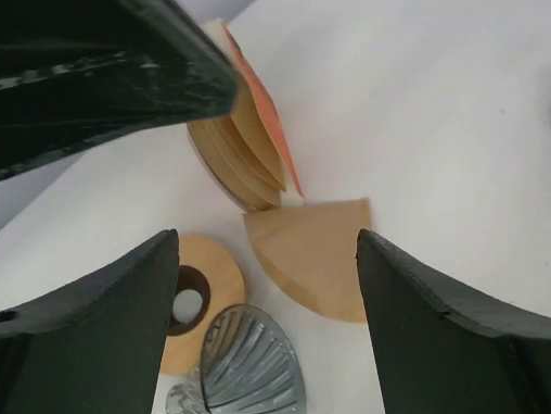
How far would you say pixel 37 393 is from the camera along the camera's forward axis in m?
0.06

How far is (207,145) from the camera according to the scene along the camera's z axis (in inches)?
14.54

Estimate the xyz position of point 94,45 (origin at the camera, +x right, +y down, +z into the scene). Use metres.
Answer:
(-0.040, -0.036, 0.091)

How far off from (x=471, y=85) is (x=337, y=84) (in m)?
0.14

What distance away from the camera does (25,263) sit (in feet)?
1.49

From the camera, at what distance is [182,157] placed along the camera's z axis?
46.8cm

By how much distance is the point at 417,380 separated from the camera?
0.09 metres

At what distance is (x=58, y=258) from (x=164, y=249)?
374mm

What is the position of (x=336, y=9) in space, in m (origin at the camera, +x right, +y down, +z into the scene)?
(0.076, -0.244, 0.514)

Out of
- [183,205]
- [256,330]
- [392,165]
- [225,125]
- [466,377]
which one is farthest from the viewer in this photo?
[183,205]

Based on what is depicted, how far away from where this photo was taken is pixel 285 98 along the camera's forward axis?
47.1cm

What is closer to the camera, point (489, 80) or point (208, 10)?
point (489, 80)

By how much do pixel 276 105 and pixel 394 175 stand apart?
0.508 feet

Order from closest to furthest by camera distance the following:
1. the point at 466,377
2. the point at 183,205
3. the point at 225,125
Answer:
1. the point at 466,377
2. the point at 225,125
3. the point at 183,205

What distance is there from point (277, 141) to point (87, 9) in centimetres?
29.4

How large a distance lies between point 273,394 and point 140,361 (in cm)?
24.9

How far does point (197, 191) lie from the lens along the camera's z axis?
17.42 inches

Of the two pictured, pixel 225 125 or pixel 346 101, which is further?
pixel 346 101

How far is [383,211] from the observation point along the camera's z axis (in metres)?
0.39

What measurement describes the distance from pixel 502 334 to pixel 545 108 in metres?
0.41

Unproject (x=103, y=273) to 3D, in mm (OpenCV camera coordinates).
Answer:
(-42, 16, 104)

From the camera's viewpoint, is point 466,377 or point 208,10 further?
point 208,10

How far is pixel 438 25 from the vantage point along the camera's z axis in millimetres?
467
